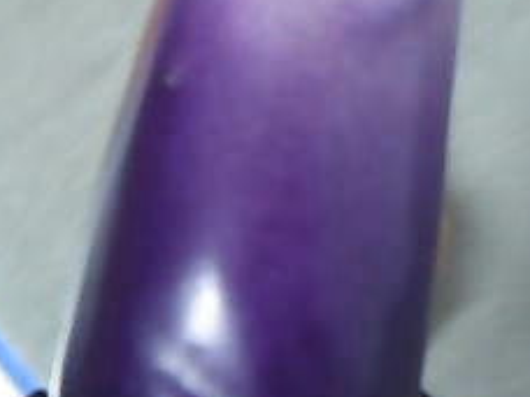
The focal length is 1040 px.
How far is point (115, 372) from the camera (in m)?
0.091
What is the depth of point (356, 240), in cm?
9.1
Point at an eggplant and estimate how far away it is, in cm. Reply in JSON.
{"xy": [238, 370], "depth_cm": 8.7}
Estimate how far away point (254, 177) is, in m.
0.090
